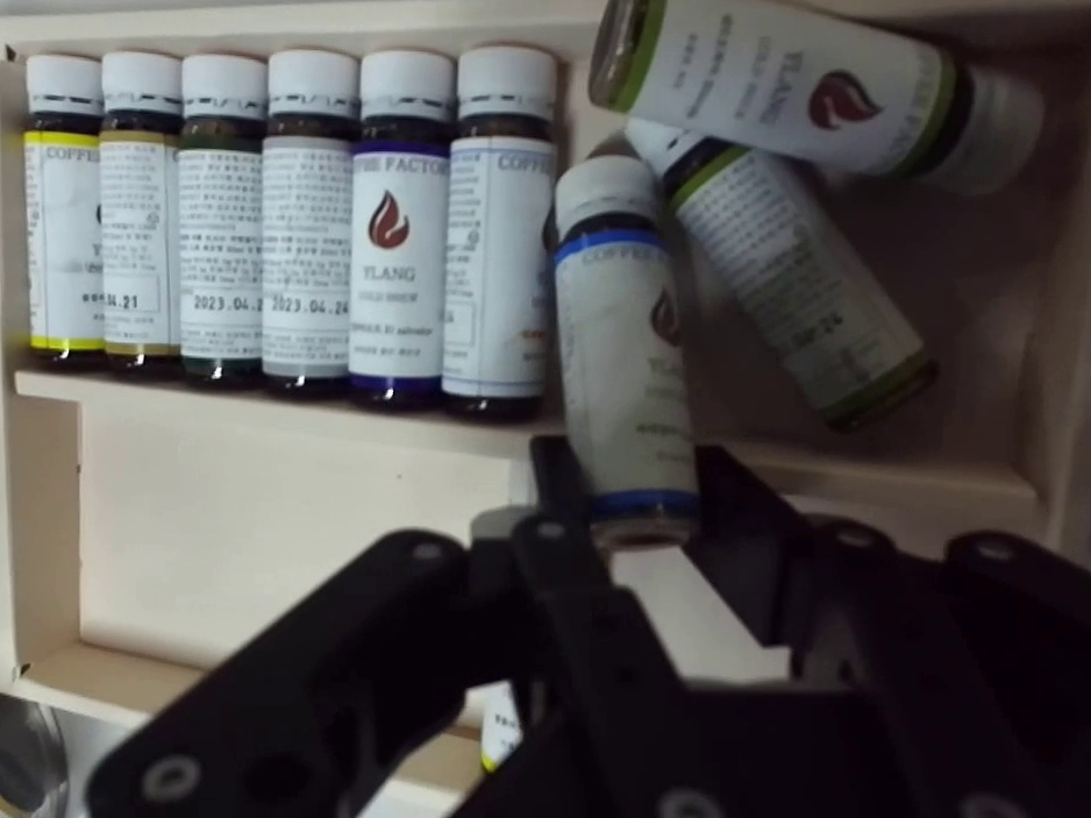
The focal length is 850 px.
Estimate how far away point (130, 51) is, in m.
0.206
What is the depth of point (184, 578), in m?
0.244
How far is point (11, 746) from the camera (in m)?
0.268
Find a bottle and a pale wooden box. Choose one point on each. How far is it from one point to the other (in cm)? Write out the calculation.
Bottle: pixel (754, 71), depth ≈ 14.0 cm
Pale wooden box: pixel (144, 511), depth ≈ 24.6 cm
Offset across the image ≈ 16.6 cm
Depth offset = 24.6 - 14.0 = 10.6 cm
Total distance = sqrt(offset across the image^2 + depth offset^2) = sqrt(16.6^2 + 10.6^2) = 19.7 cm
